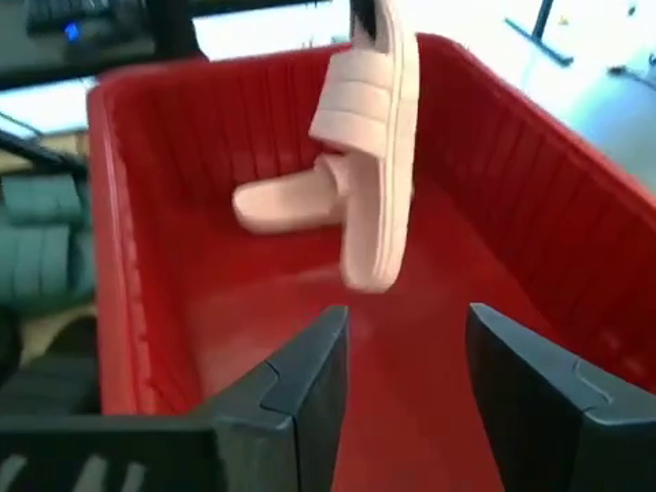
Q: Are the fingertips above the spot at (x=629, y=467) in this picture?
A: Yes
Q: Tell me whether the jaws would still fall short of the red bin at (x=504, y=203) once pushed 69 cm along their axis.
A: No
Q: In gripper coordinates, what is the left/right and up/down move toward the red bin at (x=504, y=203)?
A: 14.7 cm right; 8.0 cm down
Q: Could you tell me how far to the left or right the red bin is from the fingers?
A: 14.7 cm right
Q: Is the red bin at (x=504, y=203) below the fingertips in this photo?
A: No
